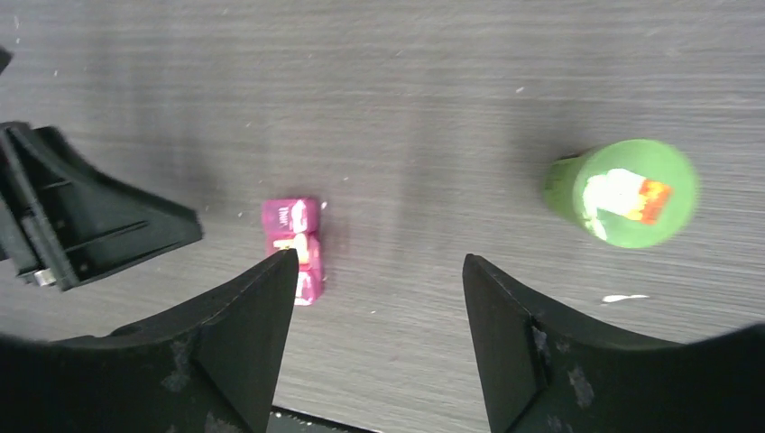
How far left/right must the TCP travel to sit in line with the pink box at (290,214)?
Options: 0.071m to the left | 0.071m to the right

0.071m to the left

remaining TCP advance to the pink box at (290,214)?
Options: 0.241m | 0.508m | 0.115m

0.115m

